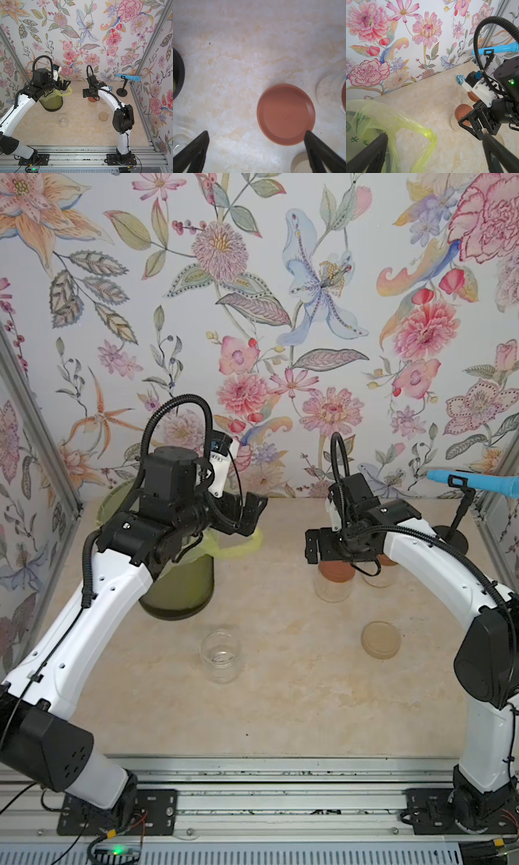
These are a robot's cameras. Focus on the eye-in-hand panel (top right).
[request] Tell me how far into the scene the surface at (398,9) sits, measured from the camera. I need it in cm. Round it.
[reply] ~32 centimeters
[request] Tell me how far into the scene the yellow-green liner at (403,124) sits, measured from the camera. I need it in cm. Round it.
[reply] ~21 centimeters
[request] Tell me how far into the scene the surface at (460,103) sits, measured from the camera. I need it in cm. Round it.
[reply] ~54 centimeters
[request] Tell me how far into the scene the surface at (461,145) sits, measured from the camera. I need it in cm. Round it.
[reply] ~42 centimeters
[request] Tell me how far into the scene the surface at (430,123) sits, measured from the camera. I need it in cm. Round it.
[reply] ~47 centimeters
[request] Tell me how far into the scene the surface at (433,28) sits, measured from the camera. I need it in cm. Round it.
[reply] ~43 centimeters
